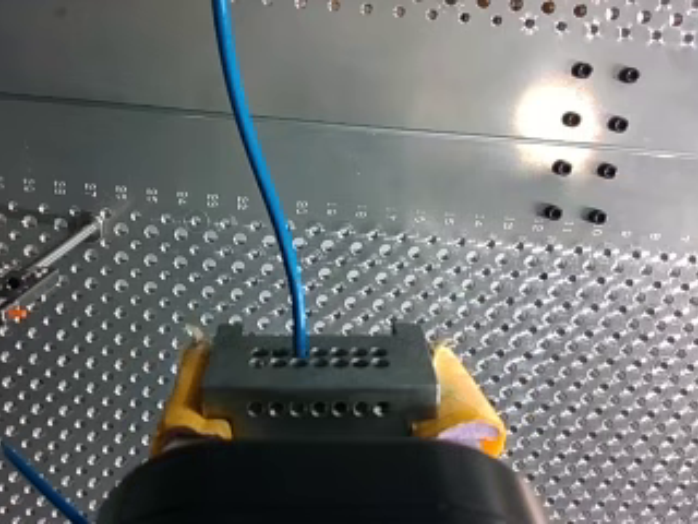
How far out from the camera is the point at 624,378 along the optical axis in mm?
492

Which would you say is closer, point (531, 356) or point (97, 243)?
point (97, 243)

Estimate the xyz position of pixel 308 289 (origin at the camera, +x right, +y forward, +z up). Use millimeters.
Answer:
(-28, 456, -19)

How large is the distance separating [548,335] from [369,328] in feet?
0.42

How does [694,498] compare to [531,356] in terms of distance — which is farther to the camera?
[694,498]

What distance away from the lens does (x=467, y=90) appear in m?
0.42

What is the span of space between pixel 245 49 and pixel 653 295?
0.32 m

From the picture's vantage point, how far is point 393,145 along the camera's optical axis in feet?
1.41

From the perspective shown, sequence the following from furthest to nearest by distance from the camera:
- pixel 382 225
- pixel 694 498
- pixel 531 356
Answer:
pixel 694 498, pixel 531 356, pixel 382 225

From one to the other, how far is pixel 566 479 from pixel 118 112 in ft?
1.38

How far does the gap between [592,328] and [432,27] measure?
0.772ft

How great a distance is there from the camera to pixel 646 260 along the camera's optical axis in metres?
0.47

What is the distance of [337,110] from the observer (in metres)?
0.42

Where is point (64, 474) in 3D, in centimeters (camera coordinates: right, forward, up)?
(-21.6, 48.3, -16.1)

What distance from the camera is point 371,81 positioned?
41.9 centimetres

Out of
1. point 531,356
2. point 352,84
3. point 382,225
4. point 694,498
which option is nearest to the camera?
point 352,84

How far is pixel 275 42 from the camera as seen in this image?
1.338 feet

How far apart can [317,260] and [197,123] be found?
0.394 feet

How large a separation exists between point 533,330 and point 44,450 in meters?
0.37

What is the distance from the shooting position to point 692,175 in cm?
45.1

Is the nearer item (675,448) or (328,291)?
(328,291)

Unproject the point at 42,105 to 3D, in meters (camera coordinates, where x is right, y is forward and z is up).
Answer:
(-0.194, 0.409, 0.099)

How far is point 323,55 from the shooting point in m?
0.41
